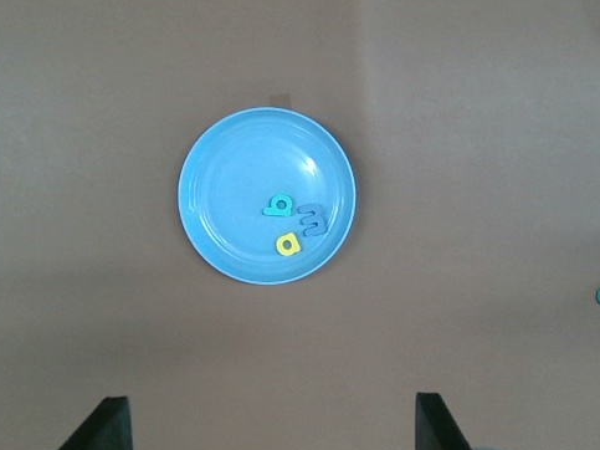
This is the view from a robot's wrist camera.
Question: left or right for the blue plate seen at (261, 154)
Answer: Left.

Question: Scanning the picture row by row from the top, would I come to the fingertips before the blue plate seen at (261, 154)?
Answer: No.

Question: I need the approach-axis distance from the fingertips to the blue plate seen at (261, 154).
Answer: Approx. 15.7 in.

